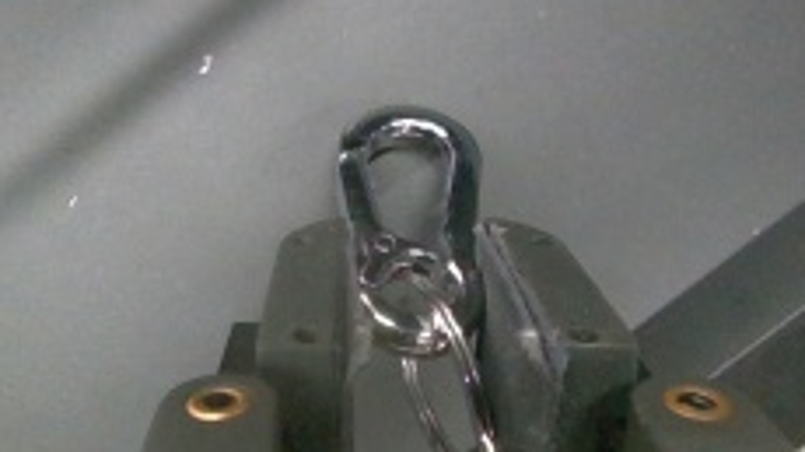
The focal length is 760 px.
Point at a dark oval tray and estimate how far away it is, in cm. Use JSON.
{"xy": [5, 43], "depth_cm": 13.0}
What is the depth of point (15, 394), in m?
0.135
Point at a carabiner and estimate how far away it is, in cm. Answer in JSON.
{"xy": [390, 261], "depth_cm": 10.5}
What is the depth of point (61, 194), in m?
0.133
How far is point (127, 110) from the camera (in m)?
0.132
